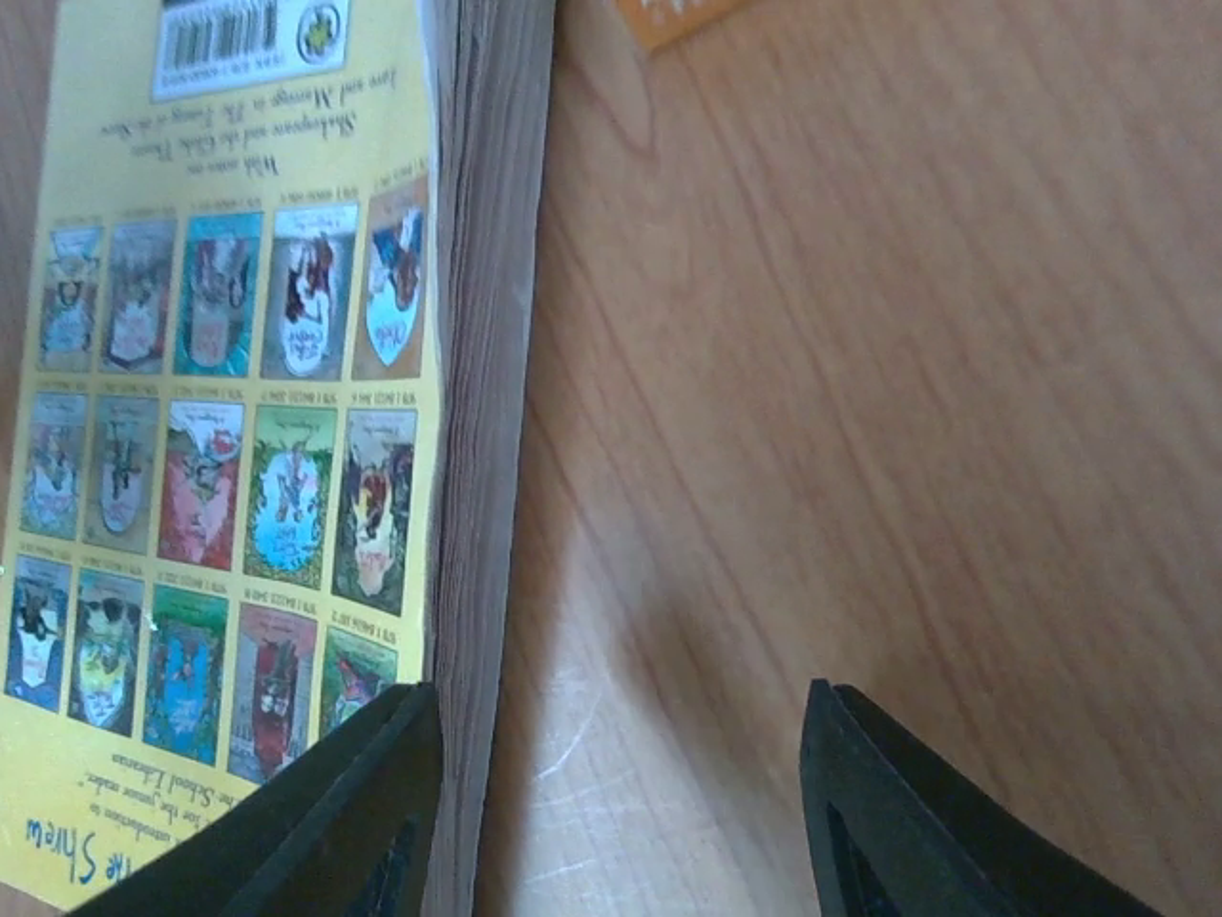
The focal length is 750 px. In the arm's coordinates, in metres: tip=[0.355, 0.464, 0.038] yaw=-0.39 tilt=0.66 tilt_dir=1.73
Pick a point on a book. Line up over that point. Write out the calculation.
Book: at (270, 405)
Where the gripper would land: (665, 695)
Error right in the picture ≈ -0.072 m
Error up in the picture ≈ 0.046 m
Picture right, in the arm's axes = (cos(yaw), sin(yaw)) = (cos(-0.39), sin(-0.39)) = (0.925, -0.380)
Picture up, in the arm's axes = (-sin(yaw), cos(yaw)) = (0.380, 0.925)
Move = error right · picture right + error up · picture up = -0.072 · (0.925, -0.380) + 0.046 · (0.380, 0.925) = (-0.049, 0.070) m
New position = tip + move = (0.355, 0.464) + (-0.049, 0.070) = (0.306, 0.534) m
Distance to move = √((-0.049)² + 0.070²) = 0.085 m
Lined up before moving (within 0.02 m)? 0.085 ≥ 0.02, so no
